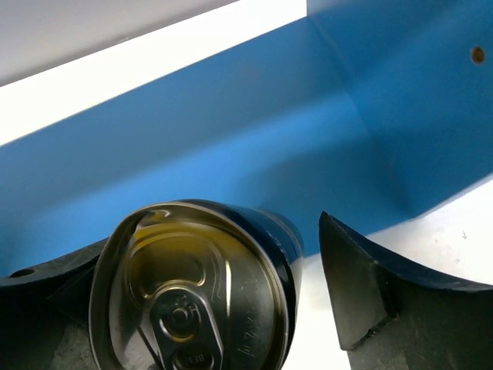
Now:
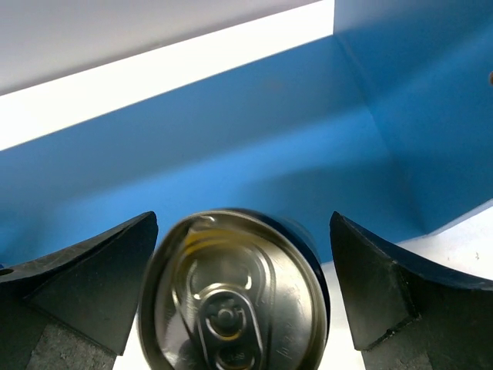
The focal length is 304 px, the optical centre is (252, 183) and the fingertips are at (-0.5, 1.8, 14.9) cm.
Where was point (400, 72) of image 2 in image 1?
[377, 52]
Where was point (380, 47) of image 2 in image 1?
[355, 26]
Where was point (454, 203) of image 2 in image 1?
[441, 186]
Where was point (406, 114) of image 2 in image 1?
[385, 95]
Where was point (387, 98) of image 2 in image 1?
[366, 79]
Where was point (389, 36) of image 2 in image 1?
[363, 14]
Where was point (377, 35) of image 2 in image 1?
[351, 13]
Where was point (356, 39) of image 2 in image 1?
[331, 20]
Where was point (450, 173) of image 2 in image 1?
[435, 155]
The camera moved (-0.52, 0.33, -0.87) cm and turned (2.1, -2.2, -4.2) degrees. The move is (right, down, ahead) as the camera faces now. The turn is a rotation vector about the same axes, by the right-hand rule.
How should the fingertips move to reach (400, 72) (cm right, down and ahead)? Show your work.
In image 1: (377, 52)
Lens distortion: small
Without the rotation = (377, 52) rotated by (-2.1, 2.2, 4.2) degrees = (398, 73)
Parallax in x = 398 - 400 = -2 px, too small to triangulate
Depth by eye ≈ 17.1 cm
Right of the camera = (x - centre x) · depth / focal length = (400 - 252) · 17.1 / 304 = 8.3 cm
Down from the camera = (y - centre y) · depth / focal length = (72 - 183) · 17.1 / 304 = -6.2 cm
Offset = (right, down, depth) - fingertips = (8.3, -6.2, 17.1) - (-0.5, 1.8, 14.9) = (8.8, -8.0, 2.2) cm
Is that point where the fingertips would close? no
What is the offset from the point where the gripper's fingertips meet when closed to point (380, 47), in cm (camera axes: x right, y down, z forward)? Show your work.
In image 1: (355, 26)
Lens distortion: small
Without the rotation = (355, 26) rotated by (-2.1, 2.2, 4.2) degrees = (377, 46)
Parallax in x = 377 - 380 = -3 px, too small to triangulate
Depth by eye ≈ 18.8 cm
Right of the camera = (x - centre x) · depth / focal length = (380 - 252) · 18.8 / 304 = 7.9 cm
Down from the camera = (y - centre y) · depth / focal length = (47 - 183) · 18.8 / 304 = -8.4 cm
Offset = (right, down, depth) - fingertips = (7.9, -8.4, 18.8) - (-0.5, 1.8, 14.9) = (8.4, -10.2, 3.9) cm
Is that point where the fingertips would close? no
